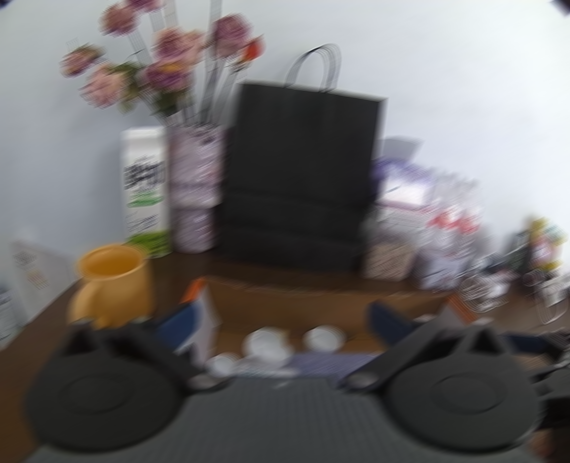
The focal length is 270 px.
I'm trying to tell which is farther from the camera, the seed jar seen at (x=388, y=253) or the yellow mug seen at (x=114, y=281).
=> seed jar
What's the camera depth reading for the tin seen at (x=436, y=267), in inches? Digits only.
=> 17.9
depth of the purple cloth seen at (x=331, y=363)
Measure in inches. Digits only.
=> 8.2
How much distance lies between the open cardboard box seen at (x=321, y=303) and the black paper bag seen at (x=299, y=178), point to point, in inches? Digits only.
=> 9.0
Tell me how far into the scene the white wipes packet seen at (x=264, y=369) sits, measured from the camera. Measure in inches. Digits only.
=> 7.9
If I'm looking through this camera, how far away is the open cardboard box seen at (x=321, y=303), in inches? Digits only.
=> 11.7
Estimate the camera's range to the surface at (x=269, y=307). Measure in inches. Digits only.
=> 11.7
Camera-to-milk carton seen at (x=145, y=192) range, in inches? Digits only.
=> 15.9
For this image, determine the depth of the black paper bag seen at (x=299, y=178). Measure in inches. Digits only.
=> 17.4
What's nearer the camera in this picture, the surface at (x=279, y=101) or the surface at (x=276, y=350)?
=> surface at (x=276, y=350)
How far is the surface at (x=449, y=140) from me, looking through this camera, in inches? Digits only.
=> 19.4
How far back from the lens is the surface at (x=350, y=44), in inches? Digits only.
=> 17.2
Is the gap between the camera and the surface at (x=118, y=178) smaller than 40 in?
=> Yep.
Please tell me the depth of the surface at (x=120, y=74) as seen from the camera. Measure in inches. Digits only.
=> 11.9
